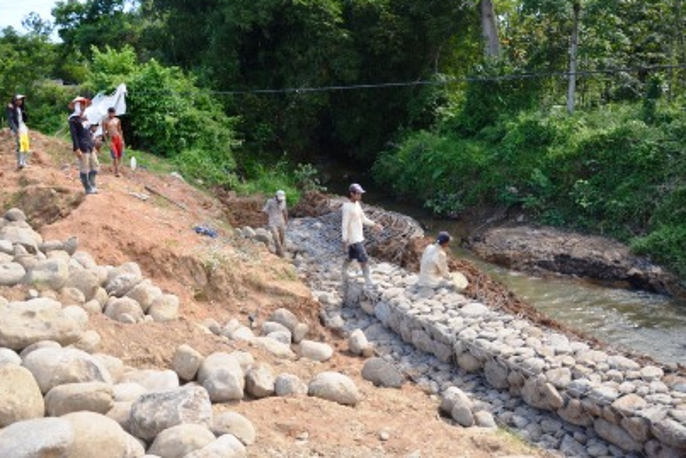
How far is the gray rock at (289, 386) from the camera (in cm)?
760.2
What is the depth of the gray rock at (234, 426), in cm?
614.8
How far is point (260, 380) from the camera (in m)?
7.473
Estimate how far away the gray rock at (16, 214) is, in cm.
1180.5
